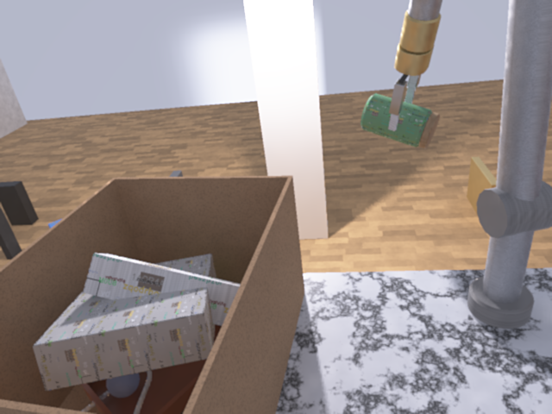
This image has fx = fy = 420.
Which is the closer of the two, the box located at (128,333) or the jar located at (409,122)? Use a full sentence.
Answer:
Looking at the box located at (128,333) and the jar located at (409,122), what sits nearer the lens is the box.
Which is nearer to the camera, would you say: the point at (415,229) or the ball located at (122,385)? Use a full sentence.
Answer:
Between the point at (415,229) and the ball located at (122,385), the one more in the foreground is the ball located at (122,385).
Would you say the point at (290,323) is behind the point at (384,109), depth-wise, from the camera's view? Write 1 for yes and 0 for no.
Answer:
0
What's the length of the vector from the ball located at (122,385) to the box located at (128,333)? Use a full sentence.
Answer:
From the ball located at (122,385) to the box located at (128,333) it is 125mm.
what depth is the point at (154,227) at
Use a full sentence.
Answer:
The point at (154,227) lies at roughly 717mm from the camera.
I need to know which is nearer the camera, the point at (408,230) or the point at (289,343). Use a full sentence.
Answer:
From the camera's viewpoint, the closer of the point at (408,230) and the point at (289,343) is the point at (289,343).
